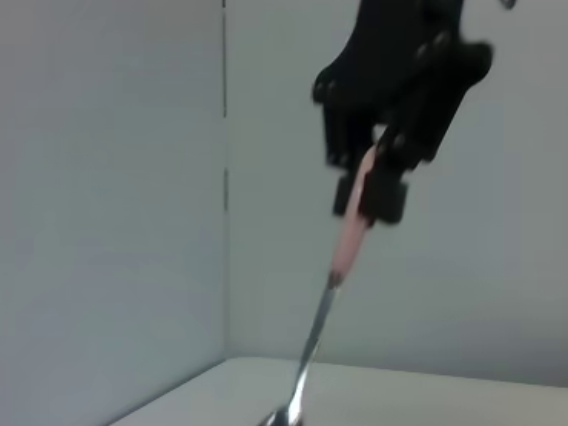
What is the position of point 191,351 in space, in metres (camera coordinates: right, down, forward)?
(-0.091, 0.137, 0.916)

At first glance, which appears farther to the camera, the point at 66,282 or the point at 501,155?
the point at 501,155

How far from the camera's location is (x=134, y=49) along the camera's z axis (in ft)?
2.605

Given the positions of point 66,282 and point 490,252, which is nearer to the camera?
point 66,282

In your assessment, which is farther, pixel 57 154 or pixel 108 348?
pixel 108 348

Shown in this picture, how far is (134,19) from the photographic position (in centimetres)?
79.2

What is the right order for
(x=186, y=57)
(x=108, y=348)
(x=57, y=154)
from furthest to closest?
(x=186, y=57), (x=108, y=348), (x=57, y=154)

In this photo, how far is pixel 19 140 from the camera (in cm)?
65.2

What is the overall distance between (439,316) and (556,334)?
107 millimetres

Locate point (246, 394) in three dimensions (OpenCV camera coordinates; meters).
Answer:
(-0.035, 0.169, 0.864)

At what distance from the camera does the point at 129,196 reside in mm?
796

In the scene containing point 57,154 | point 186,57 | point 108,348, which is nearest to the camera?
point 57,154

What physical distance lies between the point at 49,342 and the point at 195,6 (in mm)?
372

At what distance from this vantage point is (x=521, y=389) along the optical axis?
0.883 meters

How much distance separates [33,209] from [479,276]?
0.453m

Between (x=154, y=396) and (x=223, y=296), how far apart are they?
0.537ft

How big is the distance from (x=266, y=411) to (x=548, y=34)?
0.426 meters

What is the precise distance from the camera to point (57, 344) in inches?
27.79

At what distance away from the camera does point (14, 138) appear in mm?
647

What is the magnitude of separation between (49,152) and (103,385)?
208 mm

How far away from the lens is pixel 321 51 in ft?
3.067

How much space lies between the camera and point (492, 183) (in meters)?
0.910

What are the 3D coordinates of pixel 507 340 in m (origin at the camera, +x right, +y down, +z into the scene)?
(0.213, 0.124, 0.924)
